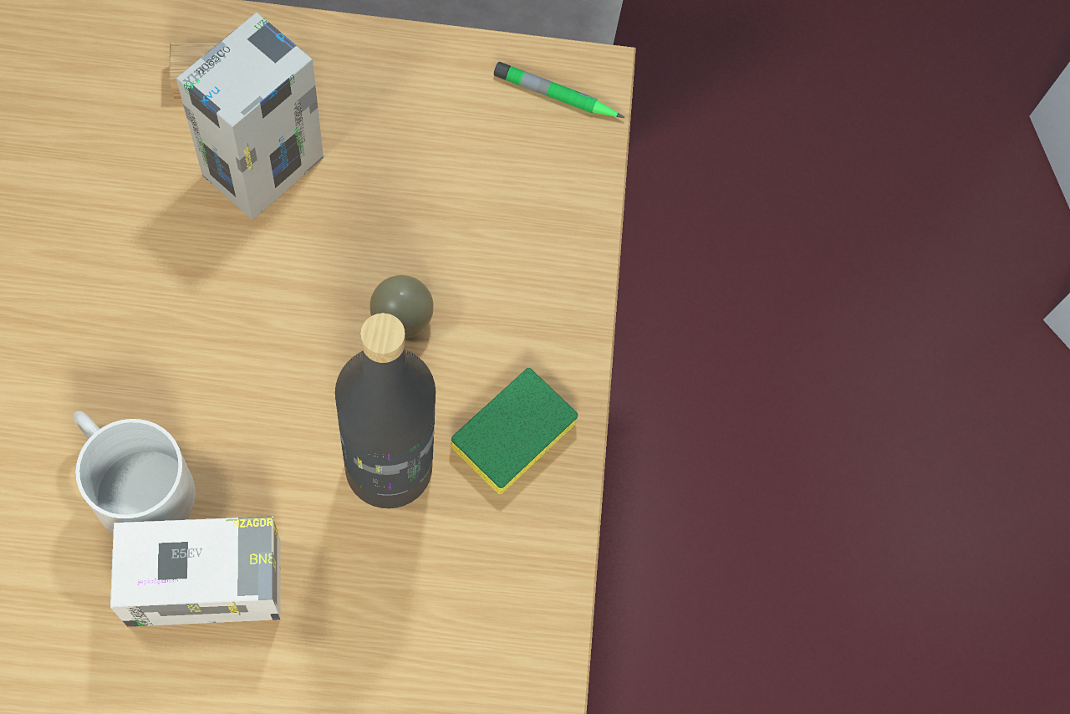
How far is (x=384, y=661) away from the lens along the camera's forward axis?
1226mm

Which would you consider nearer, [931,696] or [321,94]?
[321,94]

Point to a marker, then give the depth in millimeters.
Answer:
[552, 89], 1428 millimeters

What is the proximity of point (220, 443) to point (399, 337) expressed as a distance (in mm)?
341

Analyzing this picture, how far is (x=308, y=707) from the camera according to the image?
1.207 metres

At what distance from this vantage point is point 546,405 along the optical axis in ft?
4.250

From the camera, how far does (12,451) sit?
1.267 metres

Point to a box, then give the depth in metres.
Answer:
(253, 114), 1.226 metres

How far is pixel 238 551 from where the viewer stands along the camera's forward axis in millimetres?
1173

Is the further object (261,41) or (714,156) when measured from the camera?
(714,156)

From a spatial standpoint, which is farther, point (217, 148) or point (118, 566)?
point (217, 148)

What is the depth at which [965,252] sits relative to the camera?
7.473 ft

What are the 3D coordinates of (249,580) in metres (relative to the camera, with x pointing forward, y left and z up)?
(1.165, 0.225, -0.176)

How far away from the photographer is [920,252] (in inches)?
89.44

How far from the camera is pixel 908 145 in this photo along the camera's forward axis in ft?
7.683

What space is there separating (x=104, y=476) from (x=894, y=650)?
119.9cm

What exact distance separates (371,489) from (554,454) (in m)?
0.173

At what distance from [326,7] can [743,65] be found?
0.750m

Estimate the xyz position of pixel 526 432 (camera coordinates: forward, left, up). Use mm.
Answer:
(1284, 8, -66)
